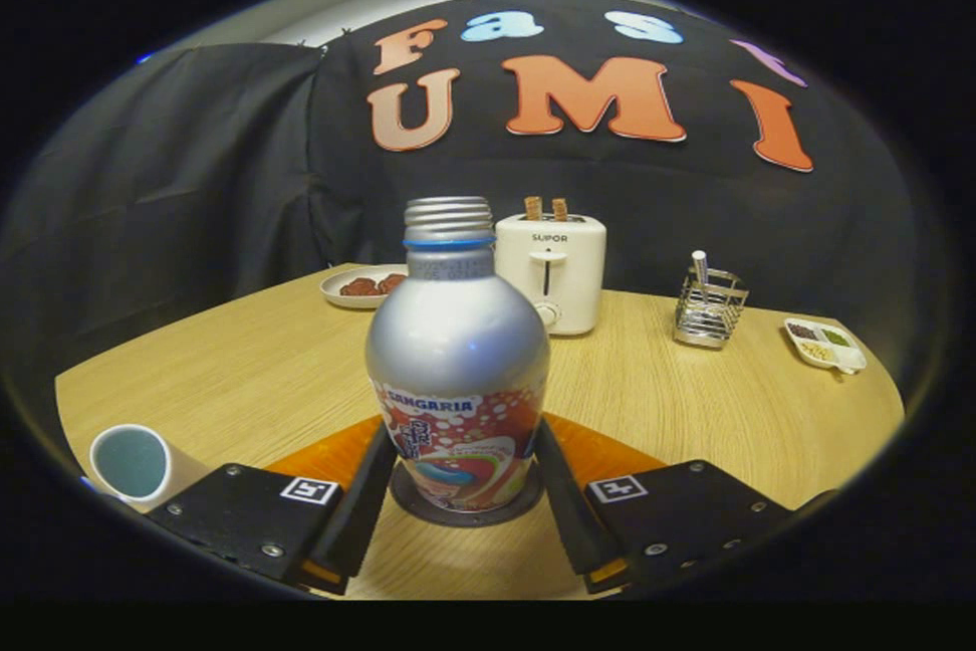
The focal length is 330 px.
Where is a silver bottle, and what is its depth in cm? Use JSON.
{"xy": [458, 354], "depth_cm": 9.2}
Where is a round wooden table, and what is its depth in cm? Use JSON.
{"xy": [257, 374], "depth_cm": 33.2}
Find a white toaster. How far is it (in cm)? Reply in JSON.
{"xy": [553, 268], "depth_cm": 37.9}
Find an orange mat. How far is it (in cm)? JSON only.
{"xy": [614, 456], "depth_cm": 9.8}
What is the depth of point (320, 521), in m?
0.062
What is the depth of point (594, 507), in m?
0.069
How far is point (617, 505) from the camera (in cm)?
6.5
